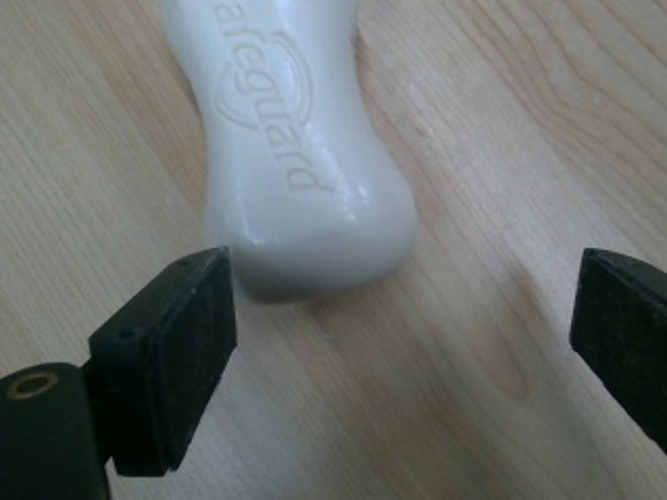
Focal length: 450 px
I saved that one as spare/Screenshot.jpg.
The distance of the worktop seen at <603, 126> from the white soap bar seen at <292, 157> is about 0.085 m.
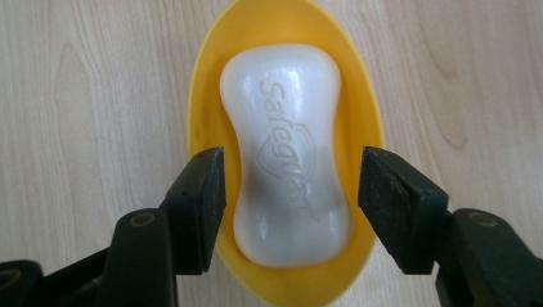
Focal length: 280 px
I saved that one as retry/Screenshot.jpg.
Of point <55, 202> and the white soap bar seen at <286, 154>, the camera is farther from point <55, 202>.
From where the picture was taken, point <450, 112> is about 0.162 m away.
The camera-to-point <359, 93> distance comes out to 0.126 m.
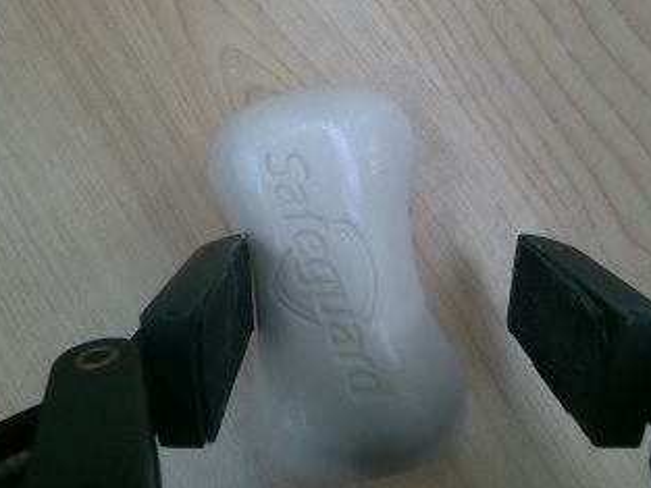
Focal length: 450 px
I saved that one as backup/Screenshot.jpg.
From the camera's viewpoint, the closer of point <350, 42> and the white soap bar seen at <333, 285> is the white soap bar seen at <333, 285>.
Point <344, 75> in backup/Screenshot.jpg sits 0.131 m from the camera.
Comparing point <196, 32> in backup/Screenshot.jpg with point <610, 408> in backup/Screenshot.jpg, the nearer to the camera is point <610, 408> in backup/Screenshot.jpg.
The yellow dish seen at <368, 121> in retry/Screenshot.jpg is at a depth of 0.125 m.
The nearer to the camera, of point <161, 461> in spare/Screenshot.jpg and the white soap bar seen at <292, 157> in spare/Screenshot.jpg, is point <161, 461> in spare/Screenshot.jpg.
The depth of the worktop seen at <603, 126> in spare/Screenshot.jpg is 0.117 m.
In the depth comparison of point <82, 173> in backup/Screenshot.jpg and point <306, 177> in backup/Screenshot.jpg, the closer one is point <306, 177> in backup/Screenshot.jpg.
